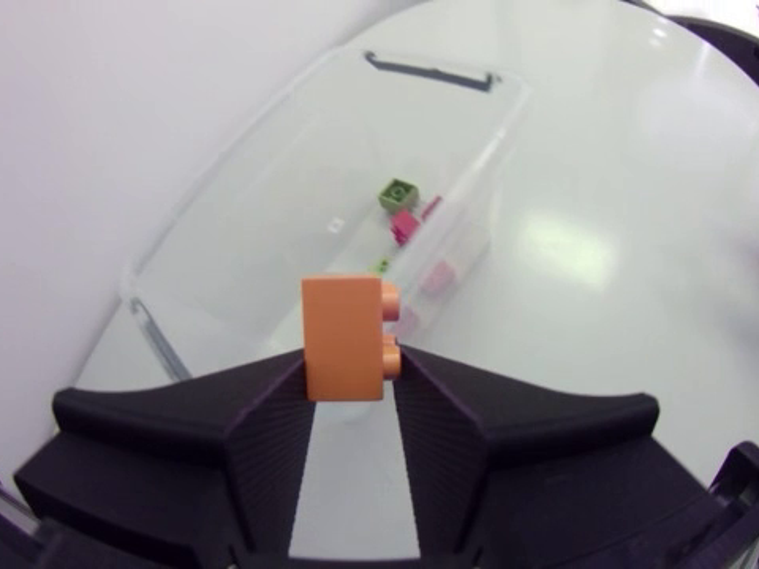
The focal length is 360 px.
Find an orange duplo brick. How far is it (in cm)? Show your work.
Location: (345, 335)
Edges: (349, 276), (353, 401)
Apparent size = √((353 − 349)² + (401 − 276)²) = 125 px
Real size ≈ 3.3 cm
Depth = focal length × real size ÷ apparent size = 360 × 3.3 ÷ 125 = 9.5 cm
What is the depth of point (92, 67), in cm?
31.8
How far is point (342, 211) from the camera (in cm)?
36.9
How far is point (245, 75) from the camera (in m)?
0.522
